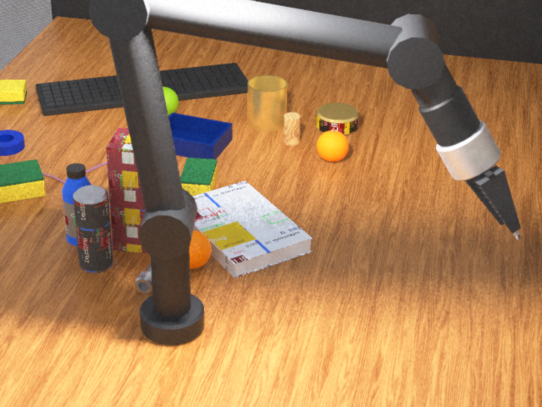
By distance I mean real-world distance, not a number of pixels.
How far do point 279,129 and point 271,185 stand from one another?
21.7 cm

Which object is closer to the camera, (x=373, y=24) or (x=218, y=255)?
(x=373, y=24)

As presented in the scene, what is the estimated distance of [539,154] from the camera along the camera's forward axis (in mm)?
2071

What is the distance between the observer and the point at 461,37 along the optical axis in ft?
8.01

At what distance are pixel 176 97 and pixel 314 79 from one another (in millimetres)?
340

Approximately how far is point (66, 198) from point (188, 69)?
679 mm

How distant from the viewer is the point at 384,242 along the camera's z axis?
180.1 cm

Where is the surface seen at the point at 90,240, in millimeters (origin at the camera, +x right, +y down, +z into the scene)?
(-278, 57, 1675)

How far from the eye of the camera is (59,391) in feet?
4.84

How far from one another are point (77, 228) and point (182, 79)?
0.69 meters

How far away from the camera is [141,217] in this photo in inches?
67.95

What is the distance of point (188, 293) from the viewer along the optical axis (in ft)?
5.11

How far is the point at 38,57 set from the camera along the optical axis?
2417 millimetres

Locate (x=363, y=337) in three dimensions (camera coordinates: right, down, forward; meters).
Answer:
(0.135, 0.194, 1.587)

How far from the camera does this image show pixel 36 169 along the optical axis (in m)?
1.91

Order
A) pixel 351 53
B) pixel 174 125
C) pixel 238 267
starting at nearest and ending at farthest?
pixel 351 53, pixel 238 267, pixel 174 125

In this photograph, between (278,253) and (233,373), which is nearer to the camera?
(233,373)
